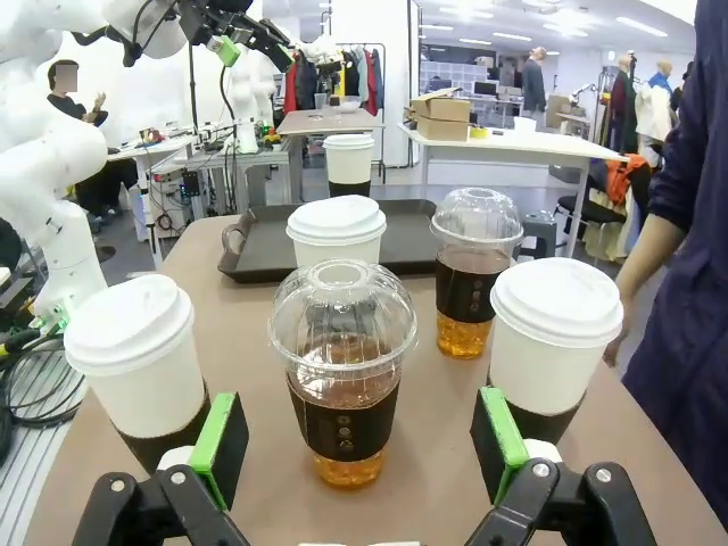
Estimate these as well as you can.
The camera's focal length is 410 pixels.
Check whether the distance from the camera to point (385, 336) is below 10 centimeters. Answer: No
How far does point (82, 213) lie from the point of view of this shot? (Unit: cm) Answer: Looks like 64.0 centimeters.
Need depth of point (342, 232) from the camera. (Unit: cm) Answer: Depth: 33.3 centimeters.
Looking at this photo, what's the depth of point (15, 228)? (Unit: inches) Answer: Its depth is about 21.6 inches.
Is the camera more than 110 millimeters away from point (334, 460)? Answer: Yes
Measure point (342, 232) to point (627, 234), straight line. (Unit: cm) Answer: 271.1 centimeters
